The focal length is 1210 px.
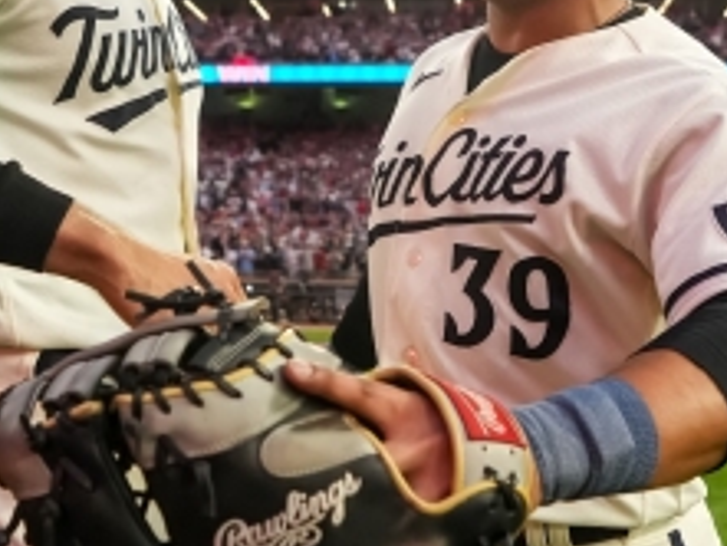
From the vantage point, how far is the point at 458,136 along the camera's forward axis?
2309 millimetres

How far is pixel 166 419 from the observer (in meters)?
1.22

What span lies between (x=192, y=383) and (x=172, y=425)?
0.05 m

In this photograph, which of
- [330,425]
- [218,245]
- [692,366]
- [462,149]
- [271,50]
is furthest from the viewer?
[271,50]

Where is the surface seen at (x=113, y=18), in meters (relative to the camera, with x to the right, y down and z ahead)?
(-0.49, -0.50, 2.33)

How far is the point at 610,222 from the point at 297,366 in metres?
0.92

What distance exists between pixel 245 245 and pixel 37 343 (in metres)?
30.3

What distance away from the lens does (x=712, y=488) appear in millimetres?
9276

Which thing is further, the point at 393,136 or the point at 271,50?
the point at 271,50

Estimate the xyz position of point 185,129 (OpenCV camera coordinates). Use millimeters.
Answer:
(-381, -308, 2575)

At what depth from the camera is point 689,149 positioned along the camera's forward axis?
6.15 ft

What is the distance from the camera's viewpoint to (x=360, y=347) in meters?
2.65

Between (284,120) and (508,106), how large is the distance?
42.6 metres

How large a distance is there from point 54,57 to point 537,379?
42.3 inches

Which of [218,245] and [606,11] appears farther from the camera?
[218,245]

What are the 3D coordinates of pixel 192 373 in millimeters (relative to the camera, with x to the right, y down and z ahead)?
(-172, 99, 1232)

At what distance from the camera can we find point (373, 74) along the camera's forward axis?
135 ft

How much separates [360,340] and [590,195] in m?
0.78

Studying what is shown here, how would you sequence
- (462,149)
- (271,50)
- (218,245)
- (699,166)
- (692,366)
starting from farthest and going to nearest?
(271,50), (218,245), (462,149), (699,166), (692,366)

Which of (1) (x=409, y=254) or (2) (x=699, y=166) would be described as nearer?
(2) (x=699, y=166)

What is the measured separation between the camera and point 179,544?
126cm

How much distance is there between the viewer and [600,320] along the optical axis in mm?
2121

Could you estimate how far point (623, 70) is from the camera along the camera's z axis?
6.94 feet
